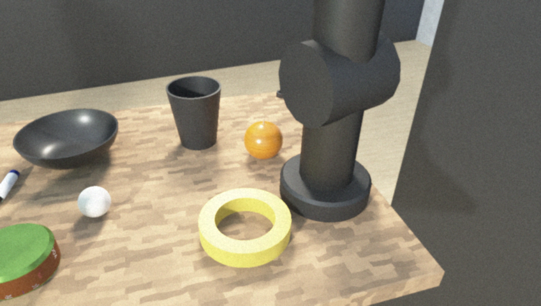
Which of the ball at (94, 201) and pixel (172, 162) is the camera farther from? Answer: Between pixel (172, 162) and the ball at (94, 201), the one that lies farther from the camera is pixel (172, 162).
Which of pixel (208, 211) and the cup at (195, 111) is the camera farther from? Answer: Between the cup at (195, 111) and pixel (208, 211), the one that lies farther from the camera is the cup at (195, 111).
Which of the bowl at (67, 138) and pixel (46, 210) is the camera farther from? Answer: Between pixel (46, 210) and the bowl at (67, 138), the one that lies farther from the camera is the bowl at (67, 138).
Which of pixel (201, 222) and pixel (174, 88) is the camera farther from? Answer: Between pixel (174, 88) and pixel (201, 222), the one that lies farther from the camera is pixel (174, 88).
